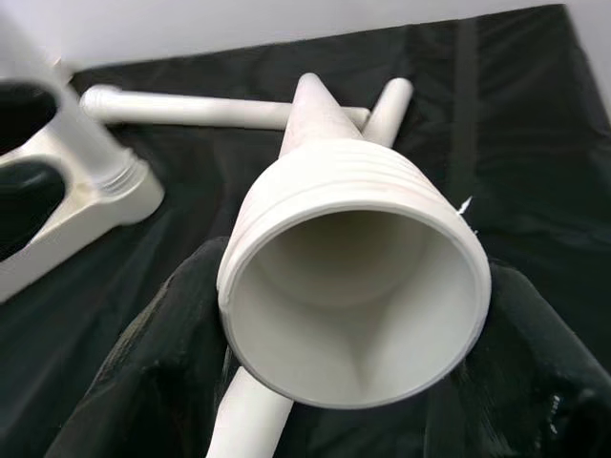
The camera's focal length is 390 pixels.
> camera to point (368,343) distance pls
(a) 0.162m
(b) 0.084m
(b)
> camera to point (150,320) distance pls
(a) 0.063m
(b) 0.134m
(a)
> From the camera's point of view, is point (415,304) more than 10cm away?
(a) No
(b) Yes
(a)
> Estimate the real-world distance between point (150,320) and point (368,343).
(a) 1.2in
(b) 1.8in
(b)
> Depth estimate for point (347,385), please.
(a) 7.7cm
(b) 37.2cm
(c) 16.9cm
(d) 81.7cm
(a)
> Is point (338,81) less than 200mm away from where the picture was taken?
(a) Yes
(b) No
(b)
